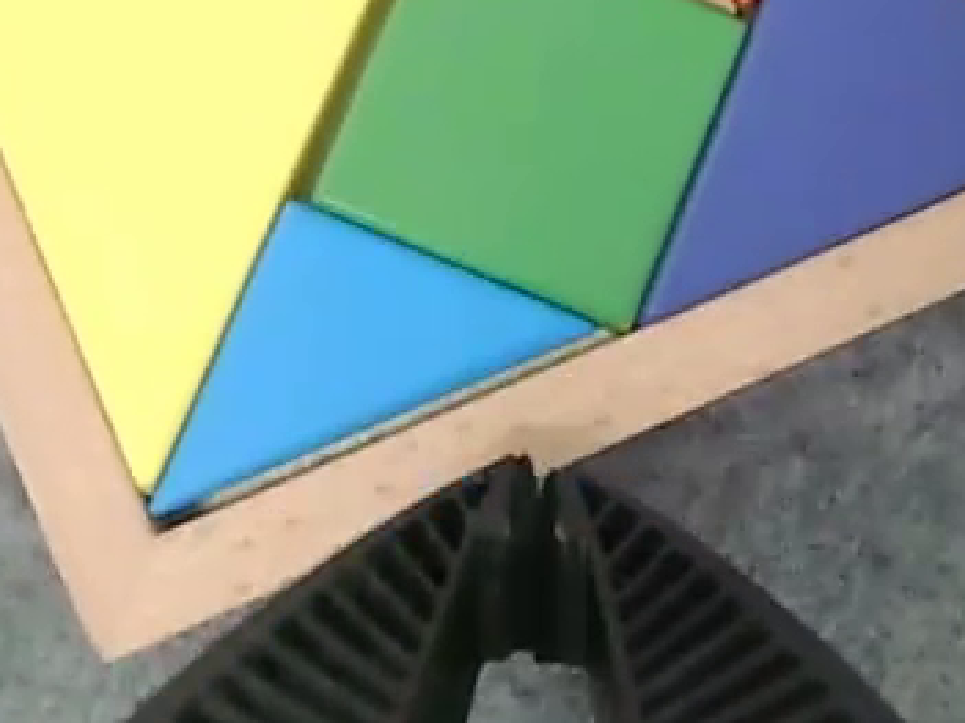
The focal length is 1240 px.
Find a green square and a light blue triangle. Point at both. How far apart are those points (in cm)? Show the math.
Green square: pixel (542, 86), depth ≈ 13.5 cm
Light blue triangle: pixel (358, 328), depth ≈ 13.1 cm
Difference across the image ≈ 3.2 cm
Depth difference = 13.5 - 13.1 = 0.4 cm
Total distance = sqrt(difference across the image^2 + depth difference^2) = sqrt(3.2^2 + 0.4^2) = 3.2 cm
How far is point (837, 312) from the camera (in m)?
0.135
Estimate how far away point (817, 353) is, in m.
0.135
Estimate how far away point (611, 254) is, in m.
0.134
